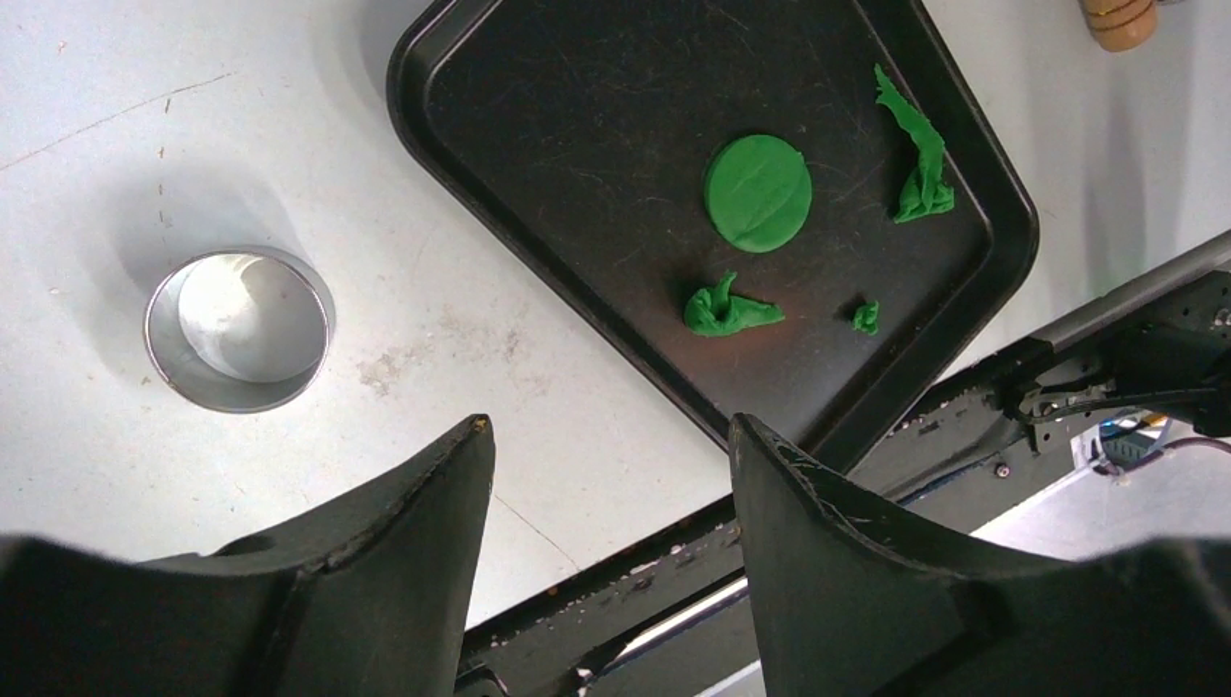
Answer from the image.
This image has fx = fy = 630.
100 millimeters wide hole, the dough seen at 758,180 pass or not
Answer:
yep
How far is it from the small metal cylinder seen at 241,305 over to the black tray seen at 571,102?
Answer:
about 183 millimeters
